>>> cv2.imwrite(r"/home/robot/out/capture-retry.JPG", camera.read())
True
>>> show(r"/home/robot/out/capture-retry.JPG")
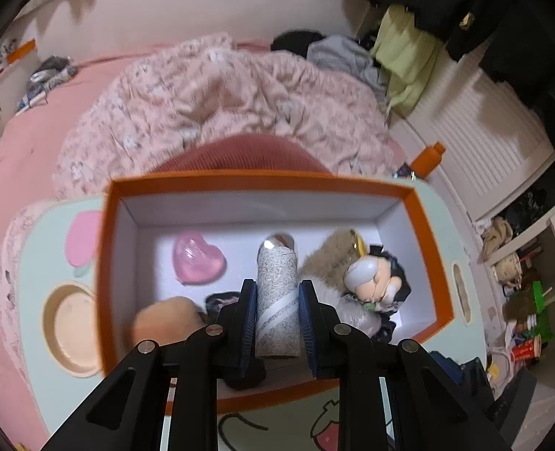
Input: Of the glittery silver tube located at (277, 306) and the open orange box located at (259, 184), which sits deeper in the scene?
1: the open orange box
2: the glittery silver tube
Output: 1: the open orange box
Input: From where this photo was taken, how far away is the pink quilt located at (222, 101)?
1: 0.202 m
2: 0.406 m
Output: 2: 0.406 m
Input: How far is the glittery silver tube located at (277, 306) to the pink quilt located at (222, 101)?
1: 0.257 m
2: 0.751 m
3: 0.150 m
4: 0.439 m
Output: 4: 0.439 m
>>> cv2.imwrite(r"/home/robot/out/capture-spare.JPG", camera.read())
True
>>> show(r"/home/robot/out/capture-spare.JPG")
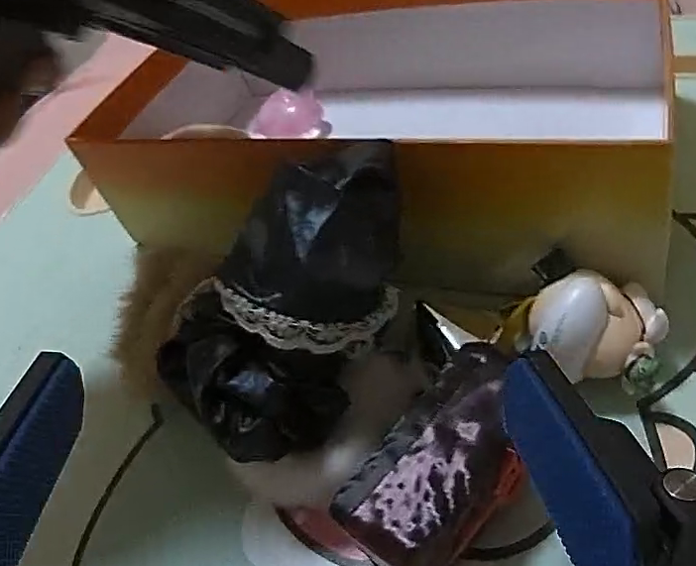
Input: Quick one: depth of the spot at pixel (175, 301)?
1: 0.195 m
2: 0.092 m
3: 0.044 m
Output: 1: 0.195 m
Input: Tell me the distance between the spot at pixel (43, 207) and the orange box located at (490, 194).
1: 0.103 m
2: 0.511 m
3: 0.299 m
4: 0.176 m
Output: 3: 0.299 m
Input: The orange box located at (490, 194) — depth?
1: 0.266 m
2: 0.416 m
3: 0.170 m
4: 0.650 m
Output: 3: 0.170 m
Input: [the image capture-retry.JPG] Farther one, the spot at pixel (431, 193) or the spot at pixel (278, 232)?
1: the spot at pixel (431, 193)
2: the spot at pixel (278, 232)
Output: 1: the spot at pixel (431, 193)
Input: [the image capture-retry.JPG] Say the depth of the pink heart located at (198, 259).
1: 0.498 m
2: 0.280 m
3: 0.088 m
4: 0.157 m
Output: 4: 0.157 m
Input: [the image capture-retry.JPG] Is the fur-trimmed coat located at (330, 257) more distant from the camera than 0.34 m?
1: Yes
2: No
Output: 2: No
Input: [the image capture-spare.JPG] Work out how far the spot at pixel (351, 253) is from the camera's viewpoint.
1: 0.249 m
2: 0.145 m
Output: 2: 0.145 m
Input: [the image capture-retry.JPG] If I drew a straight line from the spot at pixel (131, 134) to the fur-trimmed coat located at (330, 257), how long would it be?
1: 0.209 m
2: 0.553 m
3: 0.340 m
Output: 2: 0.553 m
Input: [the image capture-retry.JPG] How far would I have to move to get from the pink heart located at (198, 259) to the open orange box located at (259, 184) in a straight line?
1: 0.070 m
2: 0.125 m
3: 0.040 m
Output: 1: 0.070 m
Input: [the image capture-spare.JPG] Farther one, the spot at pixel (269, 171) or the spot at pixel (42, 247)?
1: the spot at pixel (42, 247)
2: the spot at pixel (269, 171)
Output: 1: the spot at pixel (42, 247)
